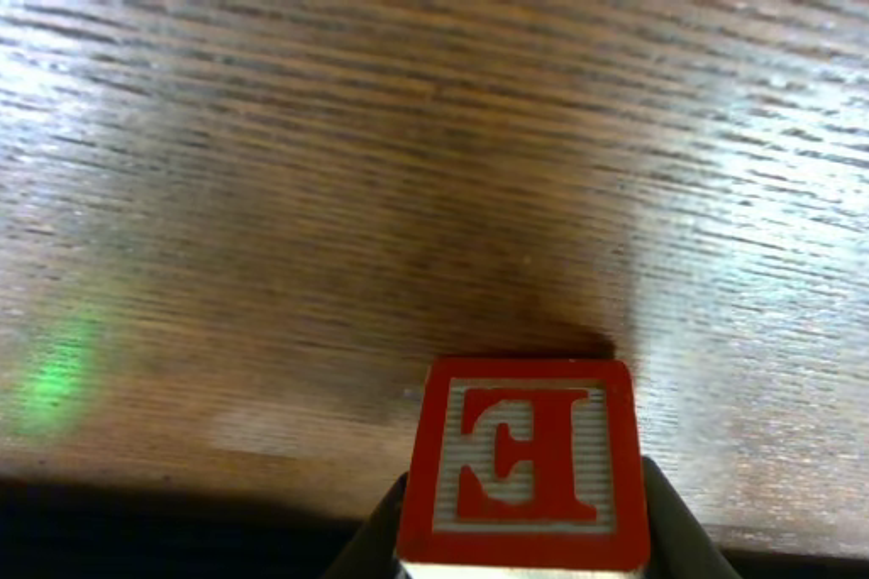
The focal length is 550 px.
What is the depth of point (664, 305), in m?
0.077
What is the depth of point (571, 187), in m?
0.062
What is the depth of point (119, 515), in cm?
13.3
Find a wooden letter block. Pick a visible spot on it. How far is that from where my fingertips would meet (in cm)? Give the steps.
Where the fingertips would meet: pixel (509, 501), depth ≈ 9.5 cm
Wooden letter block: pixel (524, 532), depth ≈ 6.4 cm
Forward = object depth - fingertip depth = 6.4 - 9.5 = -3.1 cm
Right of the fingertips ≈ 0.2 cm
Down from the fingertips ≈ -0.7 cm
Distance = √(forward² + right² + down²) = √((-3.1)² + 0.2² + (-0.7)²) = 3.2 cm
